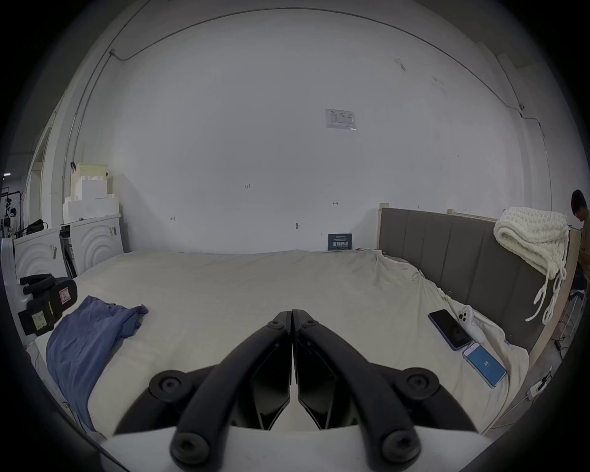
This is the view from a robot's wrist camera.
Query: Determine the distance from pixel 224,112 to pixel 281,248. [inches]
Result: 44.1 in.
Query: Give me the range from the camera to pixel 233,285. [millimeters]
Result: 681 mm.
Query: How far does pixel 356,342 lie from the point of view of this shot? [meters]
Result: 0.369 m.
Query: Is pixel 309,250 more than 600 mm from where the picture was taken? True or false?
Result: True.
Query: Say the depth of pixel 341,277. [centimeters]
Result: 73.6 cm.
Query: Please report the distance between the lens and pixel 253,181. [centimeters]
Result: 113.9 cm.
